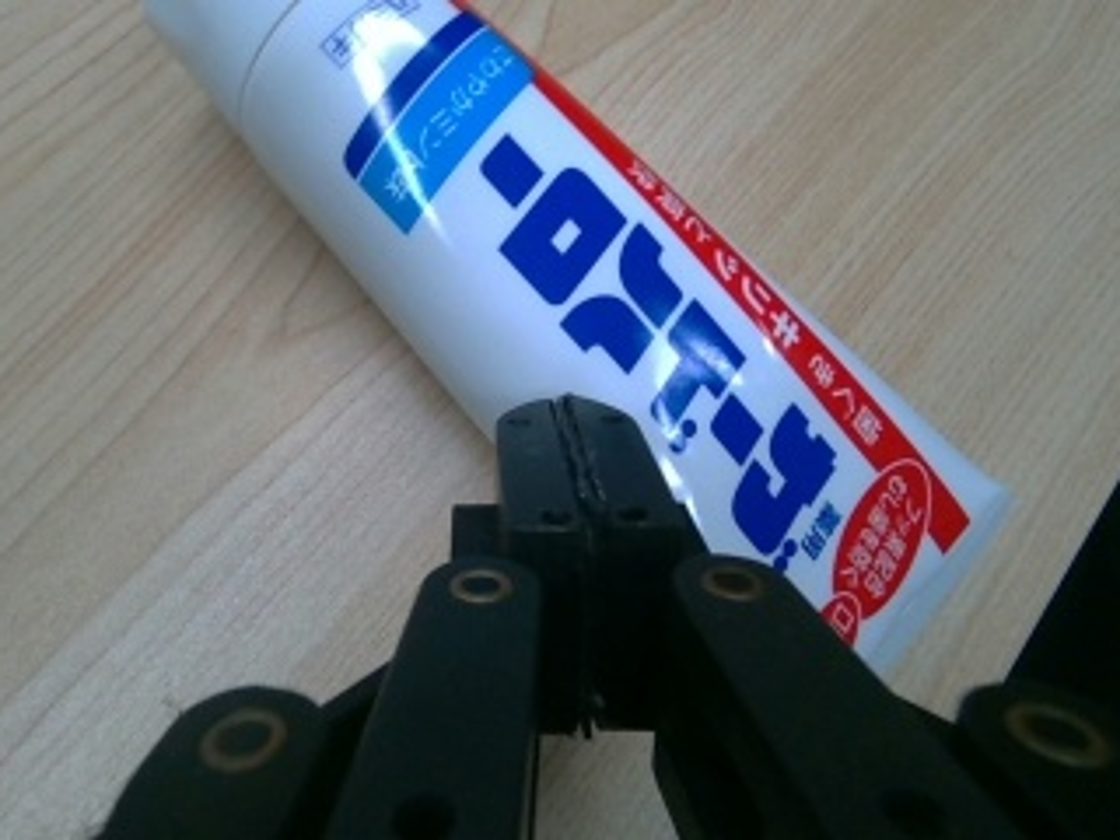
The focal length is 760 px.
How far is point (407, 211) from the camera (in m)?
0.111
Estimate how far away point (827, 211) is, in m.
0.143
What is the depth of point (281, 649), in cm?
11.7
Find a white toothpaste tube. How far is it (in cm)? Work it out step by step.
Location: (544, 267)
Edges: (460, 397), (659, 180)
Apparent size = sqrt((659 - 460)^2 + (397 - 180)^2) = 294 px
Real size: about 4.3 cm
Distance from the camera = focal length * real size / apparent size = 760 * 4.3 / 294 = 11.1 cm
